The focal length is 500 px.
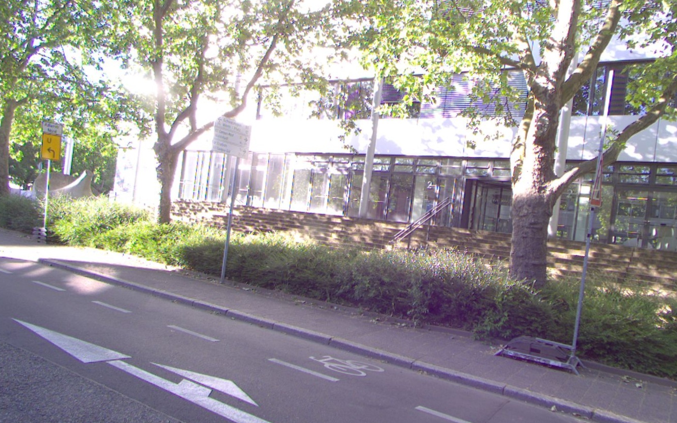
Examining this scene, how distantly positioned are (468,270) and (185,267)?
7189 mm

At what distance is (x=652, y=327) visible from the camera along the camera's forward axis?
7097mm

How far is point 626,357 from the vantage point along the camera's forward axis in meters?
6.88

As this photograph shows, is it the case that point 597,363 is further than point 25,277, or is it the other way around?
point 25,277

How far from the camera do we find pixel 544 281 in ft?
27.4

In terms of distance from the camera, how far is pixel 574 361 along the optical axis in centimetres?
686

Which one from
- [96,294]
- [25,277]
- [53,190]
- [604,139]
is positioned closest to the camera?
[604,139]

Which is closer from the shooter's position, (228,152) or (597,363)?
(597,363)

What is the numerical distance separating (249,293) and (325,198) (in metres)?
16.3

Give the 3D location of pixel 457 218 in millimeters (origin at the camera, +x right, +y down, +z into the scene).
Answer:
(5365, 301, 22350)

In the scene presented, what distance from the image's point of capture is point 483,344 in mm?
7867

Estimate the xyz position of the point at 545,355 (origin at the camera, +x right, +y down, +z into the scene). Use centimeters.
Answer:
(294, 197, 690)

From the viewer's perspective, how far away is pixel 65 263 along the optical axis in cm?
1221

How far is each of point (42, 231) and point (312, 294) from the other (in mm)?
9911

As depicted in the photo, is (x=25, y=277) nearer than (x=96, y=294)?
No

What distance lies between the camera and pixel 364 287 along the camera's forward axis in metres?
9.29

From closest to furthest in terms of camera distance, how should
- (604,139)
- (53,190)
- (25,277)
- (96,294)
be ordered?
1. (604,139)
2. (96,294)
3. (25,277)
4. (53,190)

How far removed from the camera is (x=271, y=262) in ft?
37.9

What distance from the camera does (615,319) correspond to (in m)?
7.26

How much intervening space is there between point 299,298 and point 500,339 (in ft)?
13.8

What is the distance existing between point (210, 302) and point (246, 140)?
3.92 metres

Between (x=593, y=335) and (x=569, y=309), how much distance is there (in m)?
0.97

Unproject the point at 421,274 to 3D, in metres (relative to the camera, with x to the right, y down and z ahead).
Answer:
(1.48, 1.08, 8.78)
